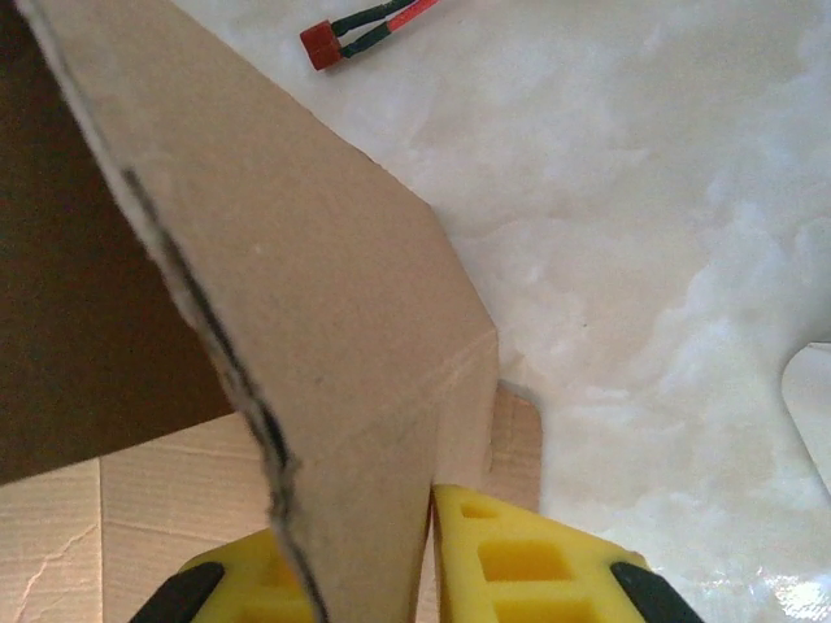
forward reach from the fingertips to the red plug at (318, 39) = 0.135m
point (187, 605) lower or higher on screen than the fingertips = lower
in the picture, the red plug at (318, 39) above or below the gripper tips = above
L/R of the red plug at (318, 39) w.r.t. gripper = left
